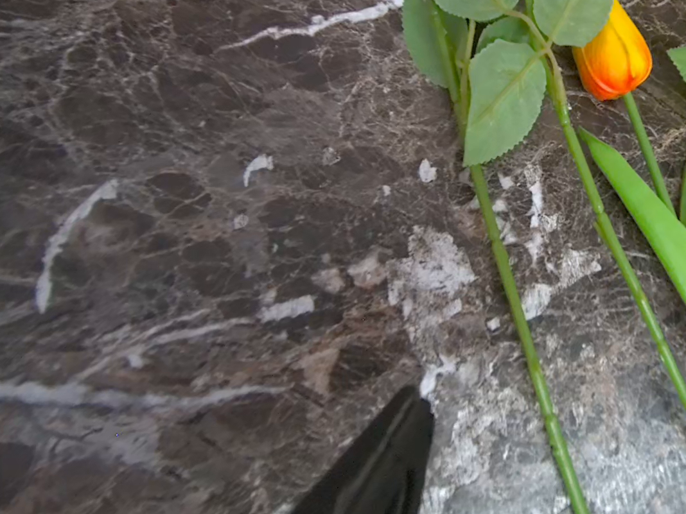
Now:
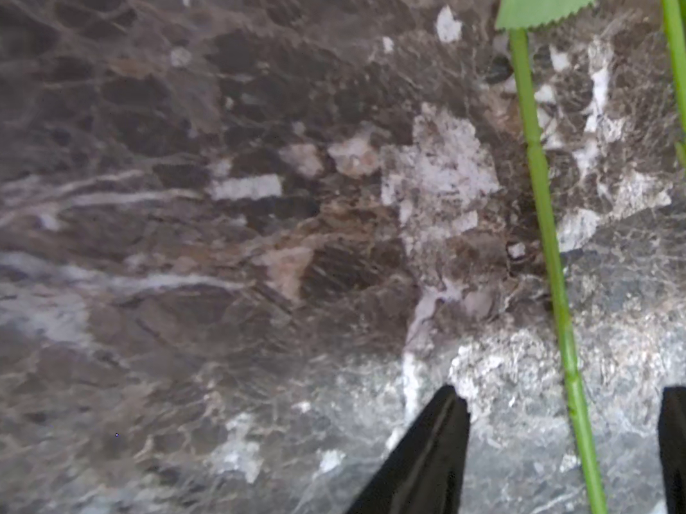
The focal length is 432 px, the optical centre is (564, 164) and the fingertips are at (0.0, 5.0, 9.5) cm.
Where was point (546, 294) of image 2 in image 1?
[520, 355]
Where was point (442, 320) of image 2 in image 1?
[442, 391]
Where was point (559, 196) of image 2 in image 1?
[519, 277]
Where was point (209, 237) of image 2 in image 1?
[259, 353]
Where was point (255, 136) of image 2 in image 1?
[294, 269]
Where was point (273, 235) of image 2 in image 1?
[307, 343]
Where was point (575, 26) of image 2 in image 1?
[513, 158]
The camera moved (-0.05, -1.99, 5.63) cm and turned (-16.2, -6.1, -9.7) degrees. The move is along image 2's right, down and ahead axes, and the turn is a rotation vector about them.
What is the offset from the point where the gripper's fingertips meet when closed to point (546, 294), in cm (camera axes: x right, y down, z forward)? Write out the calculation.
Match in image 1: (520, 355)
Lens distortion: small
Without the rotation = (520, 355) rotated by (16.2, 6.1, 9.7) degrees = (549, 216)
Shift in y = 216 - 294 = -78 px
Pixels from centre = 216 - 164 = 52 px
Depth = (focal length · move down - pixels from centre · move ahead) / shift = (432 · (-1.99) - 52 · 5.63) / (-78) = (-859.68 - 292.76) / (-78) = -1152.44 / (-78) = 14.8 cm
Right of the camera ≈ -0.6 cm
Down from the camera ≈ 4.1 cm
From the fingertips = (right, down, depth) - fingertips = (-0.6, 4.1, 14.8) - (0.0, 5.0, 9.5) = (-0.6, -0.9, 5.3) cm
Would the fingertips close on that exact spot? no
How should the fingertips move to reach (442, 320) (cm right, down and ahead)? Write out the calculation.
Match in image 1: (442, 391)
Lens distortion: small
Without the rotation = (442, 391) rotated by (16.2, 6.1, 9.7) degrees = (477, 232)
Shift in y = 232 - 320 = -88 px
Pixels from centre = 232 - 164 = 68 px
Depth = (focal length · move down - pixels from centre · move ahead) / shift = (432 · (-1.99) - 68 · 5.63) / (-88) = (-859.68 - 382.84) / (-88) = -1242.52 / (-88) = 14.1 cm
Right of the camera ≈ -4.0 cm
Down from the camera ≈ 4.8 cm
From the fingertips = (right, down, depth) - fingertips = (-4.0, 4.8, 14.1) - (0.0, 5.0, 9.5) = (-4.0, -0.2, 4.6) cm
Would the fingertips close on that exact spot? no
